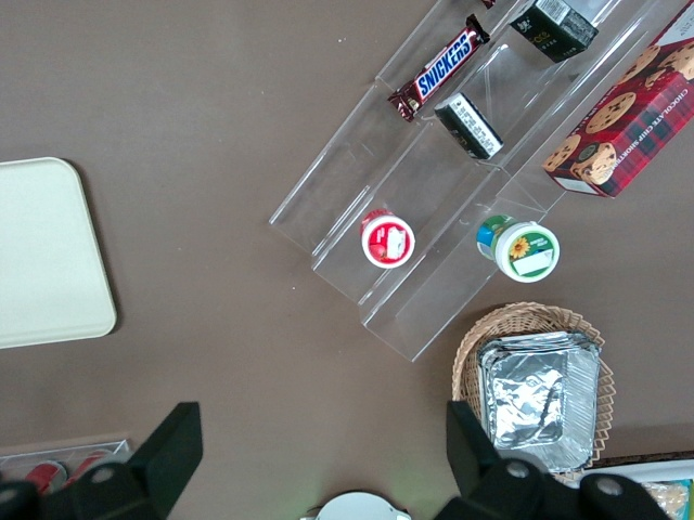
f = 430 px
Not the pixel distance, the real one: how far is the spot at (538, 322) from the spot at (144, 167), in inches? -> 22.6 inches.
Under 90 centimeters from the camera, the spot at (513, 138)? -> Yep.
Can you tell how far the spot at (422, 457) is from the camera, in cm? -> 68.9 centimeters.
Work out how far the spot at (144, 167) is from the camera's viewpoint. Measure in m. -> 0.558 meters.
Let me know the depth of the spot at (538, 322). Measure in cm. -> 61.1 centimeters.
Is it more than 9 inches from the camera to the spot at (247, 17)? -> Yep.
